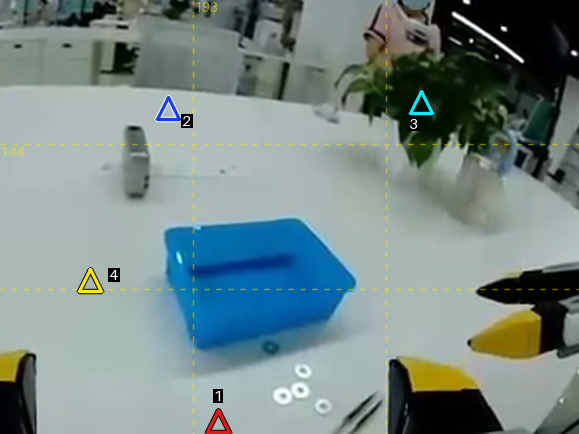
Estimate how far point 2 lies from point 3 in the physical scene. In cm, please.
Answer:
They're about 62.1 centimeters apart.
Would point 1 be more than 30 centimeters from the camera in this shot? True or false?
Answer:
false
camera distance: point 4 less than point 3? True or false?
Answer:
true
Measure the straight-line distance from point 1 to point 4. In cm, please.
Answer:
The distance is about 19.6 centimeters.
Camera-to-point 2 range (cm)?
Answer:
The camera is 84.8 centimeters from point 2.
